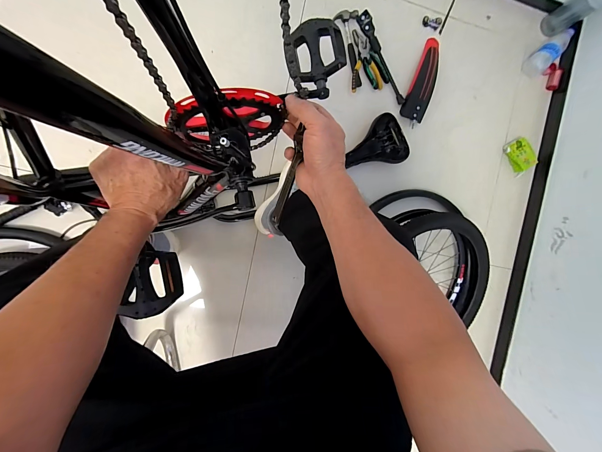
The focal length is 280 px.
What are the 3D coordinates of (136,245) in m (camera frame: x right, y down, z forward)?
(-0.182, 0.022, 0.306)

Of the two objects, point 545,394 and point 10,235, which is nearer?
point 10,235

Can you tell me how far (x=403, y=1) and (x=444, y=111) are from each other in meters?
0.365

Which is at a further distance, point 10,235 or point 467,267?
point 467,267

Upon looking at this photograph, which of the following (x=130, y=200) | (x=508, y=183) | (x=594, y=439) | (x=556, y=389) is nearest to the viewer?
(x=130, y=200)

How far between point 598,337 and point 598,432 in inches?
9.50

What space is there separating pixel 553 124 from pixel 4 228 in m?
1.726

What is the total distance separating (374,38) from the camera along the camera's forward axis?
2.831 ft

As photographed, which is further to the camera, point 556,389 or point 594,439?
point 556,389

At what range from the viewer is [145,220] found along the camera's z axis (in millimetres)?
319

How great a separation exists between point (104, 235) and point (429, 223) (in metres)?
0.914

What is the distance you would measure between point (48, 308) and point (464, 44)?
1.218 meters

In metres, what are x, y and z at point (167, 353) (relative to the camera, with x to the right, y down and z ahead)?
(-0.395, 0.379, 0.819)

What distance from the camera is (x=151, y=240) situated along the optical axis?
2.263 ft

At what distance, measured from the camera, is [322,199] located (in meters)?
0.350

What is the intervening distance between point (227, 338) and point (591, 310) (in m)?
1.056

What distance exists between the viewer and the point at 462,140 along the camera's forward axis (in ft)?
3.143

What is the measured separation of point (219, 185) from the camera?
472 mm

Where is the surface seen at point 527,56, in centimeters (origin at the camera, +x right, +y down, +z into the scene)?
(77.6, -58.2, 94.9)

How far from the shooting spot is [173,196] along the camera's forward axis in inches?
13.67

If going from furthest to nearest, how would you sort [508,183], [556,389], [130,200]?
[508,183] > [556,389] > [130,200]

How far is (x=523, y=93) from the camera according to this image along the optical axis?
0.958 metres

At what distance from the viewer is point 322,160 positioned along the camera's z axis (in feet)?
1.125
